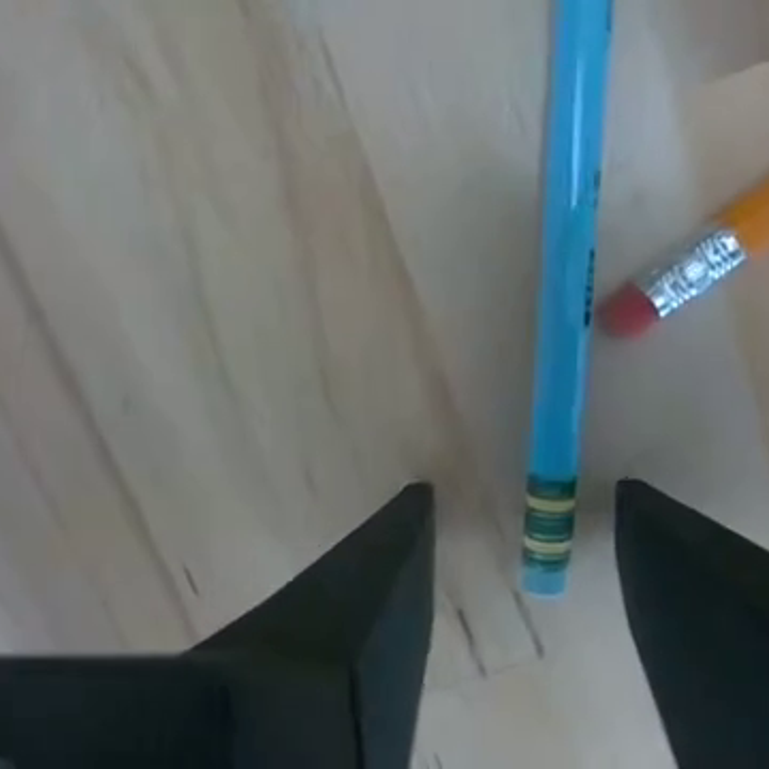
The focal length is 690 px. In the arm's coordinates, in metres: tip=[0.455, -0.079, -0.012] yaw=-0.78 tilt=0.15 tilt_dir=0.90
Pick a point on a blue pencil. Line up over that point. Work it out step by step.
Blue pencil: at (577, 56)
Going straight down, the gripper lands at: (527, 504)
Error right in the image: about 0.005 m
Error up in the image: about 0.064 m
Image right, in the arm's axes = (cos(yaw), sin(yaw)) = (cos(-0.78), sin(-0.78)) = (0.711, -0.703)
Image up, in the arm's axes = (-sin(yaw), cos(yaw)) = (0.703, 0.711)
Move = error right * image right + error up * image up = 0.005 * (0.711, -0.703) + 0.064 * (0.703, 0.711) = (0.049, 0.042) m
Target = tip + move = (0.455, -0.079) + (0.049, 0.042) = (0.504, -0.037) m
Length of the move = sqrt(0.049^2 + 0.042^2) = 0.065 m
Lined up before moving (within 0.02 m)? 0.065 >= 0.02, so no
